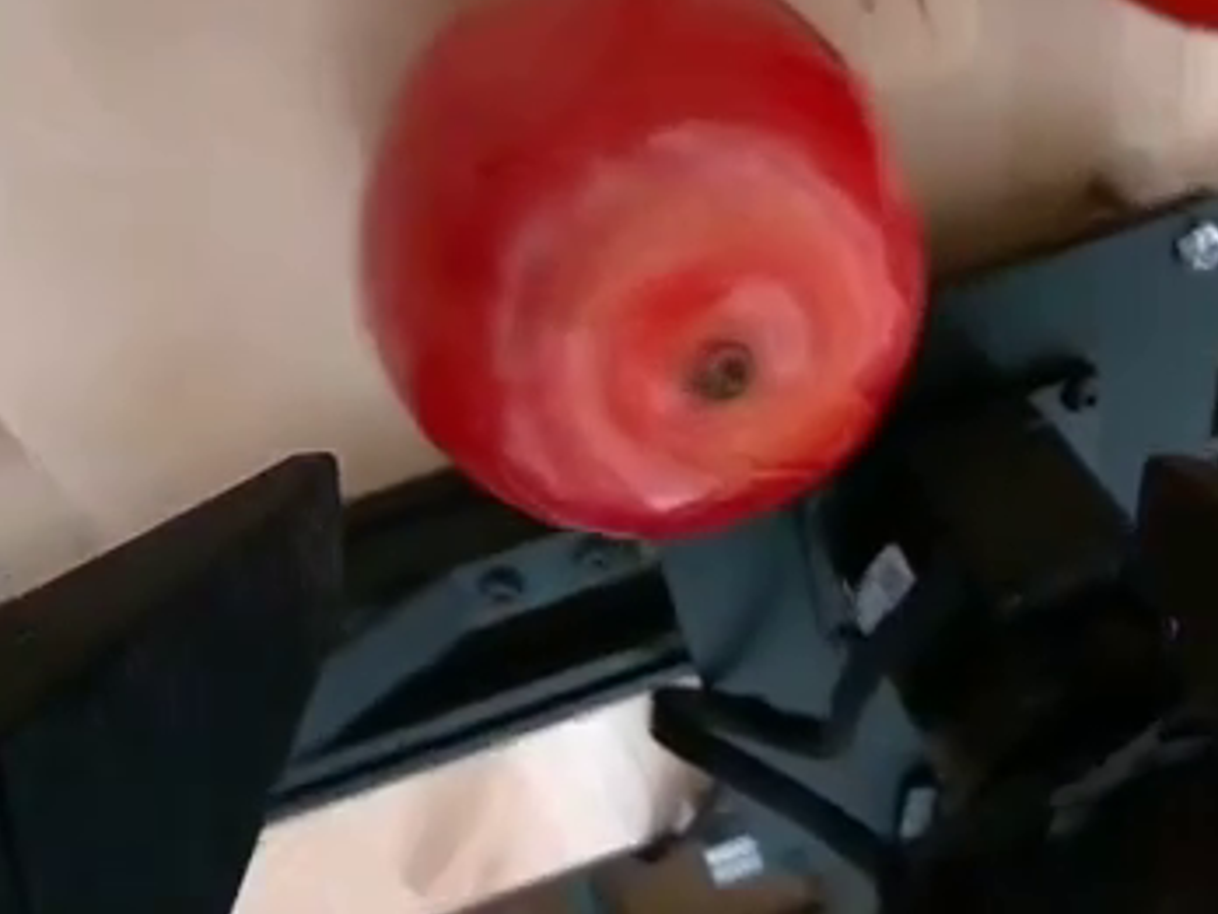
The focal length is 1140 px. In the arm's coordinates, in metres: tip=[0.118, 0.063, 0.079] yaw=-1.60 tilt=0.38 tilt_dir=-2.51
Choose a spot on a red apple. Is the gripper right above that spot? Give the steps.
Red apple: pixel (642, 239)
Spot straight below the gripper: (697, 353)
Gap right in the picture ~ -0.005 m
Gap up in the picture ~ 0.012 m
Picture right, in the arm's axes = (cos(yaw), sin(yaw)) = (cos(-1.60), sin(-1.60)) = (-0.029, -1.000)
Picture up, in the arm's axes = (-sin(yaw), cos(yaw)) = (1.000, -0.029)
Move = gap right * picture right + gap up * picture up = -0.005 * (-0.029, -1.000) + 0.012 * (1.000, -0.029) = (0.012, 0.005) m
New position = tip + move = (0.118, 0.063) + (0.012, 0.005) = (0.130, 0.068) m
Distance to move = sqrt(0.012**2 + 0.005**2) = 0.013 m
Lined up (within 0.02 m)? 0.013 < 0.02, so yes
